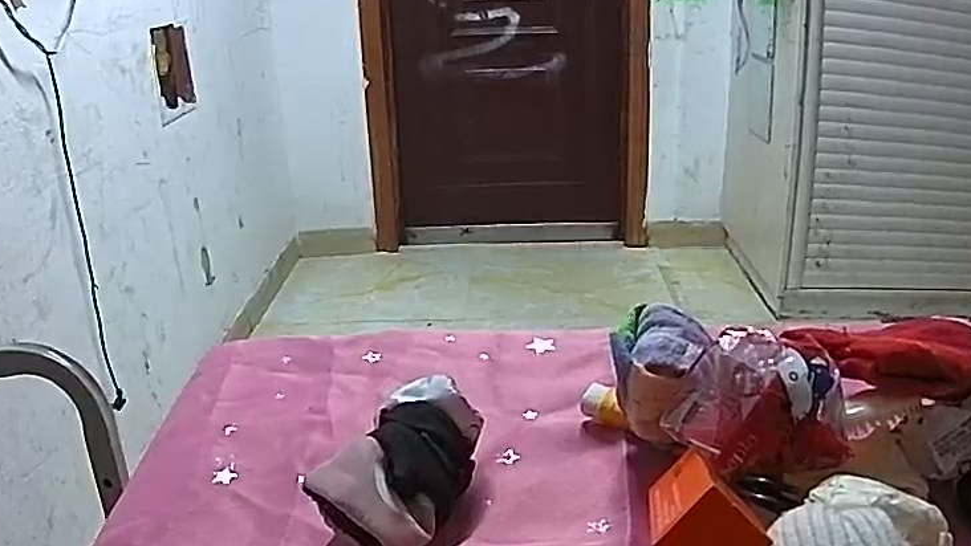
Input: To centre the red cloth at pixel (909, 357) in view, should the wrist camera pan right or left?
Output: right
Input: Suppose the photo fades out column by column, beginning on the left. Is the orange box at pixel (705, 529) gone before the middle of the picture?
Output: no
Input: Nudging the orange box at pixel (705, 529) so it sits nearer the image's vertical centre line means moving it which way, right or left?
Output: left
